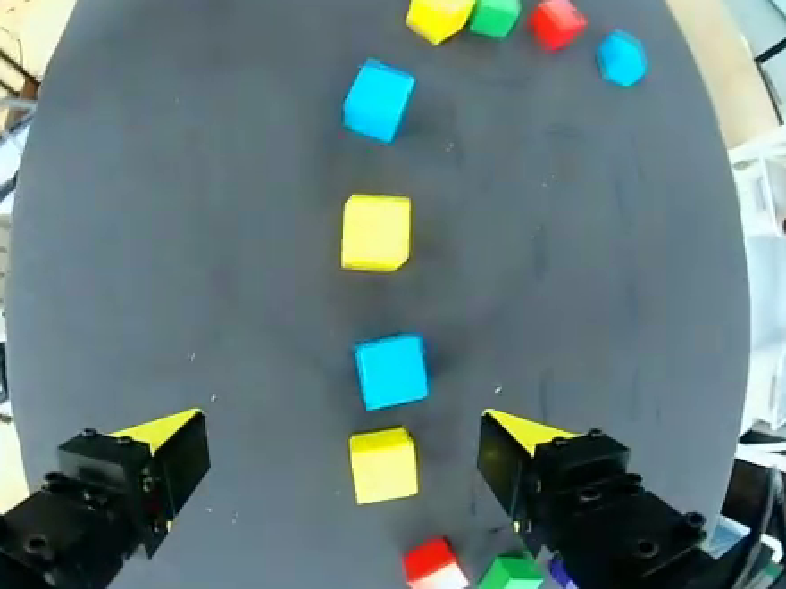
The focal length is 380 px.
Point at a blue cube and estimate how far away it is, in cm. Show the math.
Pixel: (390, 363)
Endpoints: (360, 377), (423, 365)
Size in pixels = sqrt((423 - 360)**2 + (377 - 365)**2) = 64 px
True size ~ 3.1 cm
Depth = focal length * true size / size in pixels = 380 * 3.1 / 64 = 18.4 cm
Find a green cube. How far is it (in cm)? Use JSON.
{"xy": [513, 580], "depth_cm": 16.9}
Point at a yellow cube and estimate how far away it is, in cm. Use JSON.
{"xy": [442, 6], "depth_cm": 19.1}
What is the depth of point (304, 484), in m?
0.198
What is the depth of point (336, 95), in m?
0.214
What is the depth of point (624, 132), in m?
0.222
